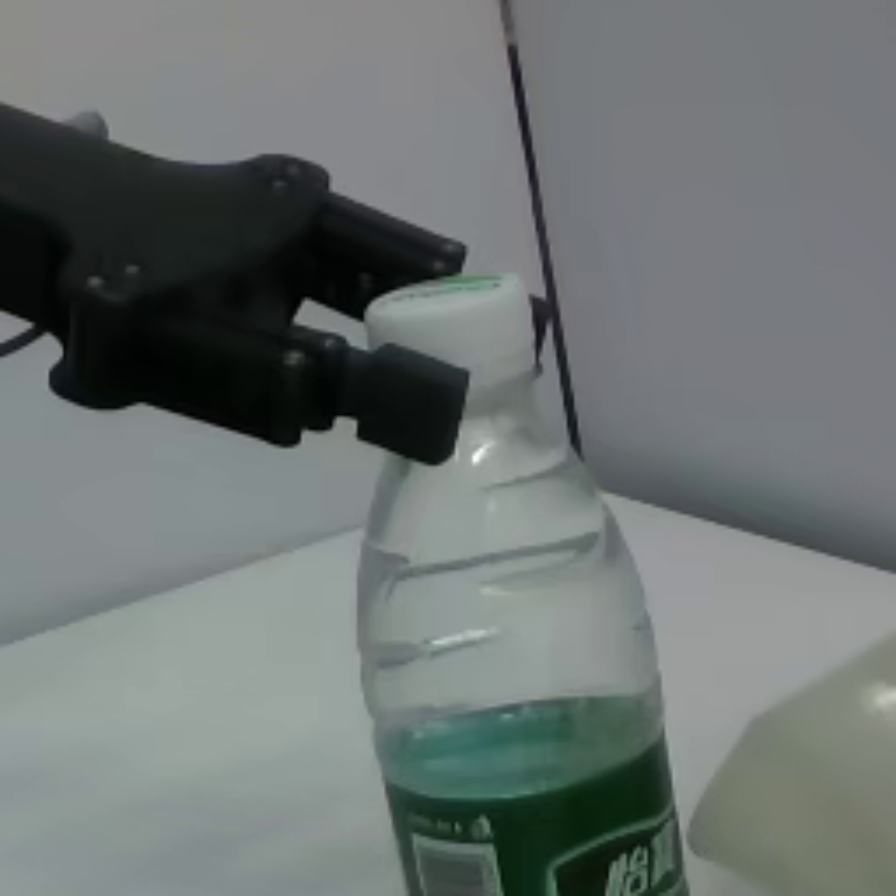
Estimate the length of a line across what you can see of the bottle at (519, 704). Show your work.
Real span ≈ 5.8 cm
Endpoints: (376, 725), (660, 685)
Apparent span = √((660 - 376)² + (725 - 685)²) = 287 px
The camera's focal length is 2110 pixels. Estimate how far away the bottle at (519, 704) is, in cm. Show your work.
Distance from the camera = focal length × real span / apparent span = 2110 × 5.8 / 287 = 42.6 cm
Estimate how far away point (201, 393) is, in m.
0.41
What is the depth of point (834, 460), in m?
0.77
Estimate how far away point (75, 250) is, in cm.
41.8
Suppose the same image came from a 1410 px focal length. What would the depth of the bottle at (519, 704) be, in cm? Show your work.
Distance from the camera = focal length × real span / apparent span = 1410 × 5.8 / 287 = 28.5 cm
